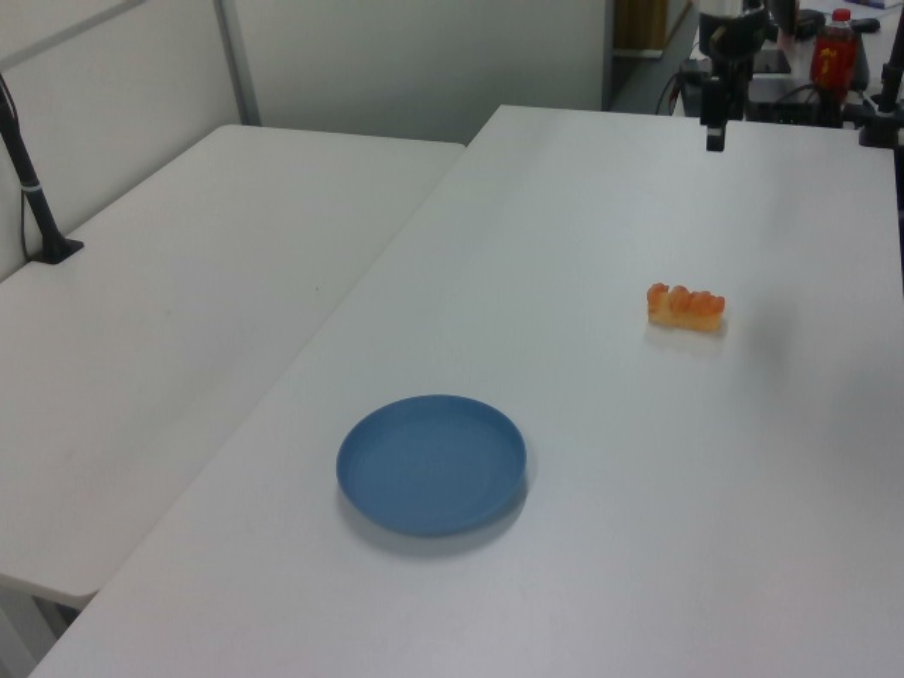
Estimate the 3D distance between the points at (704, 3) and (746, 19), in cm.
5.9
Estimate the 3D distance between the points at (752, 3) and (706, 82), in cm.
9.8
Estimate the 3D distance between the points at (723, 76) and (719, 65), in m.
0.01
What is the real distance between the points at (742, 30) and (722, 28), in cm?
2.4
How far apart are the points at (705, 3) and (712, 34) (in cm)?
3.8
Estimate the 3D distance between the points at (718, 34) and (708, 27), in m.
0.01
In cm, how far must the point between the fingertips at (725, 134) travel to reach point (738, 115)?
4.5
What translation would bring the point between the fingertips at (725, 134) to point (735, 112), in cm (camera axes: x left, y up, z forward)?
-2.0, 3.5, 2.0
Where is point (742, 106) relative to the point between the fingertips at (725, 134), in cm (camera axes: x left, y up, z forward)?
-2.6, 4.0, 1.1
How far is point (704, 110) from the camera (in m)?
1.05
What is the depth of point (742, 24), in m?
1.01
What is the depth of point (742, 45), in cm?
102.5
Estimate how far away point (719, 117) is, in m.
1.05
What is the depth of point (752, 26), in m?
1.01
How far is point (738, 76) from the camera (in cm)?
106.2
